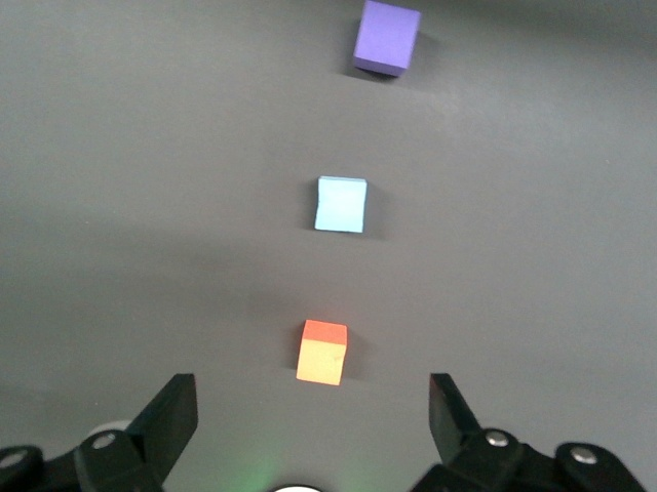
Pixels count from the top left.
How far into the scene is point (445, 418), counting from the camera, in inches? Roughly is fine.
around 5 in
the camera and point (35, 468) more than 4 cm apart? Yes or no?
yes
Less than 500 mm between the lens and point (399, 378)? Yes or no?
no
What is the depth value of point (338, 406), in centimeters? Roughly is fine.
around 62 cm
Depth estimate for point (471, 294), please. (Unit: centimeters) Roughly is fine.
around 57 cm
